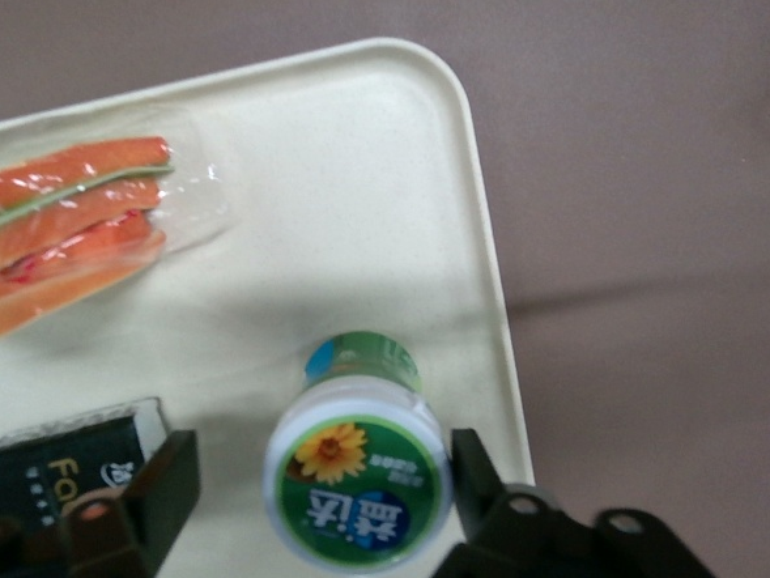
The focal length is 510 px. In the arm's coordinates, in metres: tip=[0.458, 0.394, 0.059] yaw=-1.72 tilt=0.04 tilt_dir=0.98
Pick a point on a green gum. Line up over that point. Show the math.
Green gum: pixel (357, 484)
Spot straight below the gripper: (328, 440)
Gap right in the image ≈ 0.010 m
Gap up in the image ≈ -0.005 m
Image right, in the arm's axes = (cos(yaw), sin(yaw)) = (cos(-1.72), sin(-1.72)) = (-0.149, -0.989)
Image up, in the arm's axes = (-sin(yaw), cos(yaw)) = (0.989, -0.149)
Move = gap right × image right + gap up × image up = 0.010 × (-0.149, -0.989) + (-0.005) × (0.989, -0.149) = (-0.006, -0.009) m
Goal = tip + move = (0.458, 0.394) + (-0.006, -0.009) = (0.452, 0.385) m
Distance to move = √((-0.006)² + (-0.009)²) = 0.011 m
Already lined up (within 0.02 m)? 0.011 < 0.02, so yes
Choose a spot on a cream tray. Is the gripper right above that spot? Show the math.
Cream tray: pixel (368, 188)
Spot straight below the gripper: (328, 440)
Gap right in the image ≈ 0.012 m
Gap up in the image ≈ 0.079 m
Image right, in the arm's axes = (cos(yaw), sin(yaw)) = (cos(-1.72), sin(-1.72)) = (-0.149, -0.989)
Image up, in the arm's axes = (-sin(yaw), cos(yaw)) = (0.989, -0.149)
Move = gap right × image right + gap up × image up = 0.012 × (-0.149, -0.989) + 0.079 × (0.989, -0.149) = (0.076, -0.024) m
Goal = tip + move = (0.458, 0.394) + (0.076, -0.024) = (0.534, 0.370) m
Distance to move = √(0.076² + (-0.024)²) = 0.080 m
Lined up (within 0.02 m)? 0.080 ≥ 0.02, so no
